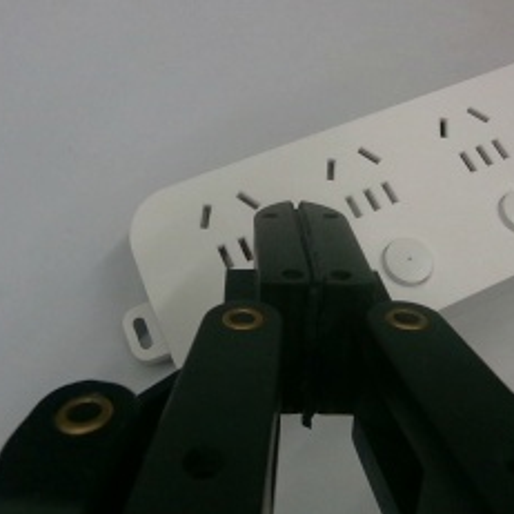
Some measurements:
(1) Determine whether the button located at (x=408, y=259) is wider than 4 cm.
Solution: Nope
